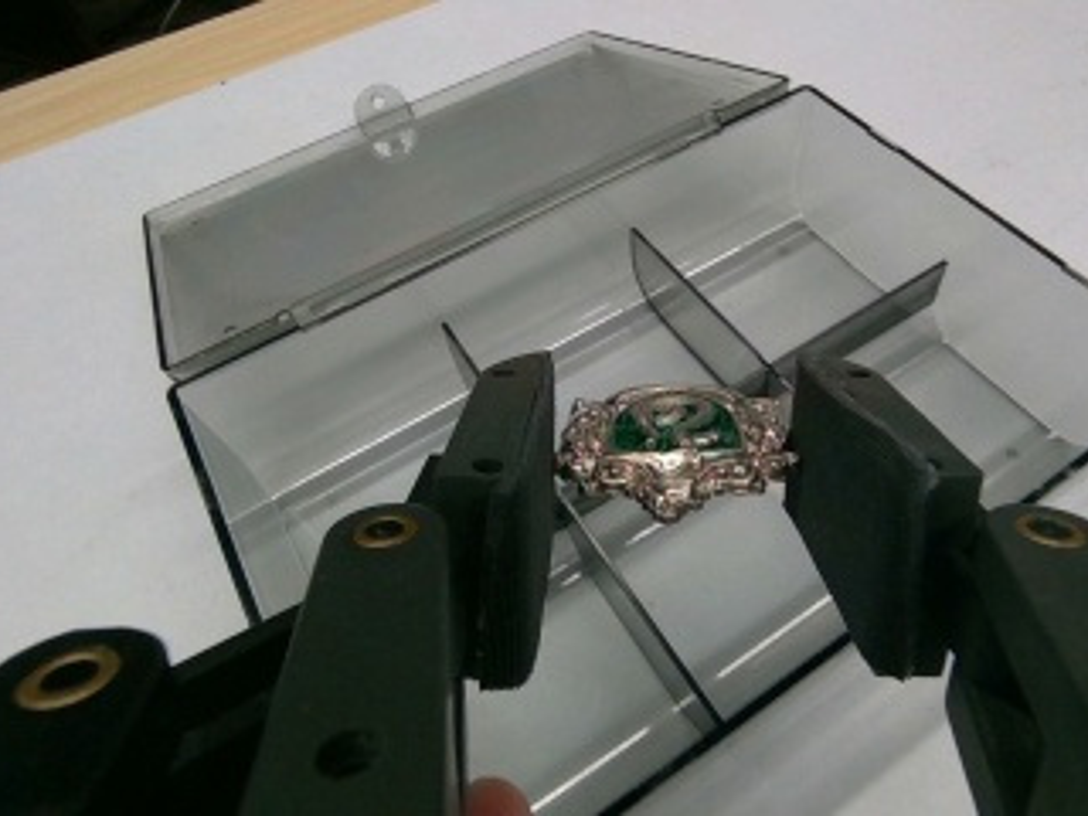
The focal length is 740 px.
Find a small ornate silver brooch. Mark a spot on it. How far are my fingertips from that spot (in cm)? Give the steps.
Where the fingertips would meet: pixel (689, 450), depth ≈ 11.2 cm
Small ornate silver brooch: pixel (668, 447), depth ≈ 9.2 cm
Forward = object depth - fingertip depth = 9.2 - 11.2 = -2.0 cm
Right of the fingertips ≈ -0.5 cm
Down from the fingertips ≈ -0.2 cm
Distance = √(forward² + right² + down²) = √((-2.0)² + (-0.5)² + (-0.2)²) = 2.1 cm
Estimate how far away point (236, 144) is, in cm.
28.1
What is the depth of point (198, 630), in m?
0.174
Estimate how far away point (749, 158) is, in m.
0.216
